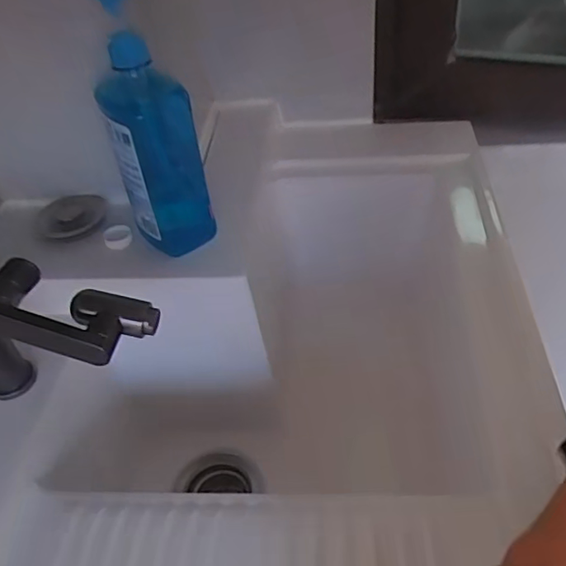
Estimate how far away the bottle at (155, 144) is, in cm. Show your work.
Endpoints: (120, 30), (192, 251)
True size ≈ 23.4 cm
Size in pixels = √((192 − 120)² + (251 − 30)²) = 232 px
Focal length ≈ 570 px
Depth = focal length × true size / size in pixels = 570 × 23.4 / 232 = 57.5 cm
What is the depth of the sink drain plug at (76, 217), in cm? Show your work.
Endpoints: (36, 220), (106, 214)
True size ≈ 8.3 cm
Size in pixels = √((106 − 36)² + (220 − 214)²) = 70 px
Depth = focal length × true size / size in pixels = 570 × 8.3 / 70 = 67.6 cm
